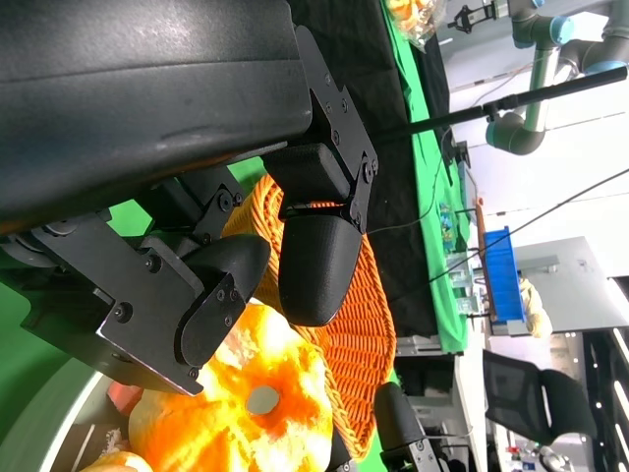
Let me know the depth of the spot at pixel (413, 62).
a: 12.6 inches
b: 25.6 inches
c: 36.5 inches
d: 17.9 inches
c: 36.5 inches
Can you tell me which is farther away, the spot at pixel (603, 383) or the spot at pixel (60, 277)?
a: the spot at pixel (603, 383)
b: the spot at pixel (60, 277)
a: the spot at pixel (603, 383)
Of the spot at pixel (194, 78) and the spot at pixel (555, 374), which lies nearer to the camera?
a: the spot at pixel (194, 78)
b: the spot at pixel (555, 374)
a: the spot at pixel (194, 78)
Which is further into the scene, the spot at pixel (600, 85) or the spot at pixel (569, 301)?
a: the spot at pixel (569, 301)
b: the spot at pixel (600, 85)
a: the spot at pixel (569, 301)
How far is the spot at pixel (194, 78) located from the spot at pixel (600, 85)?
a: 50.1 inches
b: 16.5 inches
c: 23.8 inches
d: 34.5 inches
d: 34.5 inches
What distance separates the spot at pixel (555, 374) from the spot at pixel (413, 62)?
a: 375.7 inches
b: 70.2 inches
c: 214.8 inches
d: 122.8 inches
b: 70.2 inches
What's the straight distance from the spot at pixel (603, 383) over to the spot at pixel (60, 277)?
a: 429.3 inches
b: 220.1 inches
b: 220.1 inches
